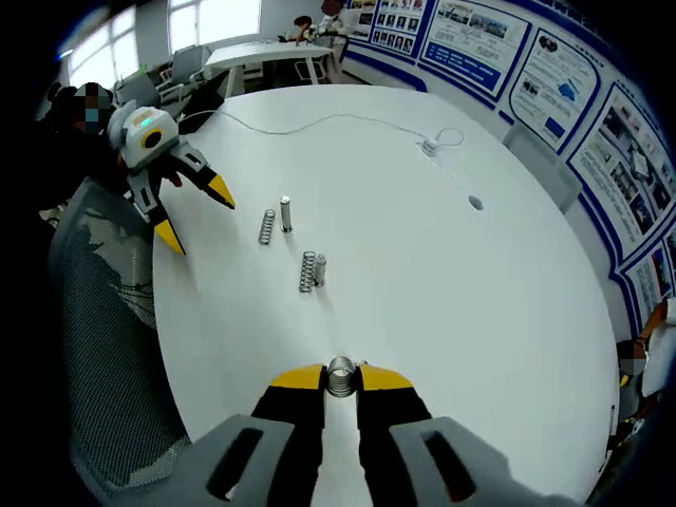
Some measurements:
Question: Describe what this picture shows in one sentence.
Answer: A gripper with yellow-tipped fingers holds a metal coil over a white table with more coils and metal pins on it, while another gripper sits at the left and posters line the wall.

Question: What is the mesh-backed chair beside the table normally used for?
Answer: Sitting on

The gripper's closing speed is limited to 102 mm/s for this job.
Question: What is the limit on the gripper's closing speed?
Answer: The closing speed is limited to 102 mm/s.

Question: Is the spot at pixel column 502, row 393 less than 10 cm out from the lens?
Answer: no

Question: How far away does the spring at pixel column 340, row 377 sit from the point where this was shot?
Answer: approximately 10.5 cm

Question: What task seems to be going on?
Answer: Picking up small metal parts

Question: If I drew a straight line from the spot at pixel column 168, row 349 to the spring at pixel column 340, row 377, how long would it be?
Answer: approximately 23.7 cm

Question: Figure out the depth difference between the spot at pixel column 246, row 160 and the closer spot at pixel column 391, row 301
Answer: approximately 9.6 cm

